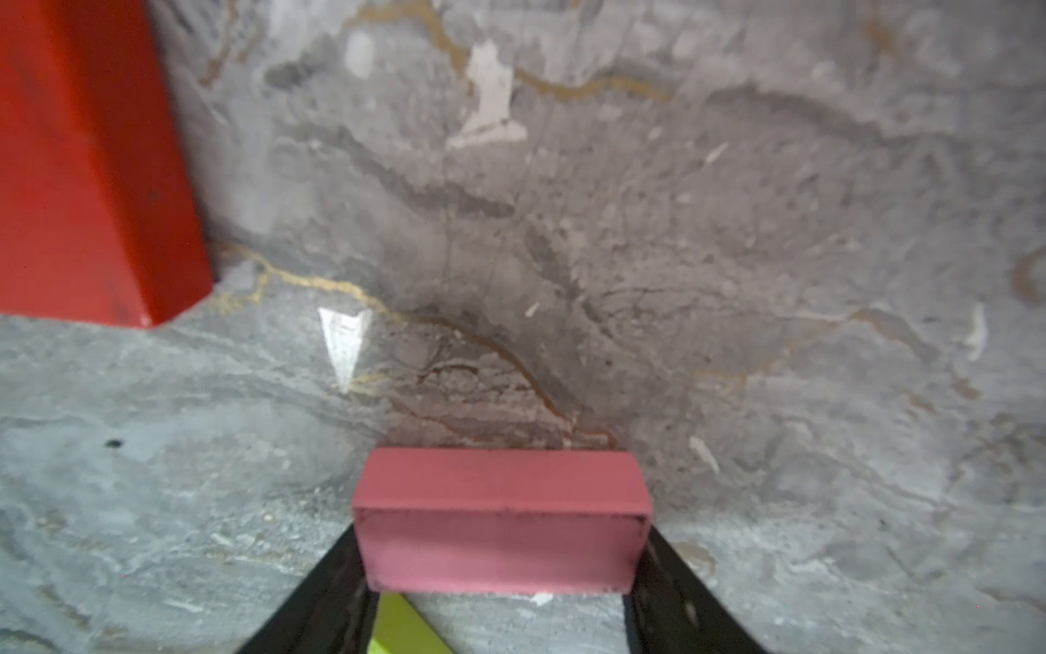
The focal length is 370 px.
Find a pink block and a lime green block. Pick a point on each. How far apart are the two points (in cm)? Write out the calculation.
Pink block: pixel (470, 521), depth ≈ 7.2 cm
Lime green block: pixel (405, 634), depth ≈ 10.6 cm
Difference in the image plane ≈ 5.2 cm
Depth difference = 10.6 - 7.2 = 3.4 cm
Distance = √(difference in the image plane² + depth difference²) = √(5.2² + 3.4²) = 6.2 cm
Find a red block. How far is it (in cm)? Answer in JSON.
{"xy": [103, 255], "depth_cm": 5.1}
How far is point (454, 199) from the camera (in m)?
0.062
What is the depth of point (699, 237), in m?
0.065
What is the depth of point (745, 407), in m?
0.081
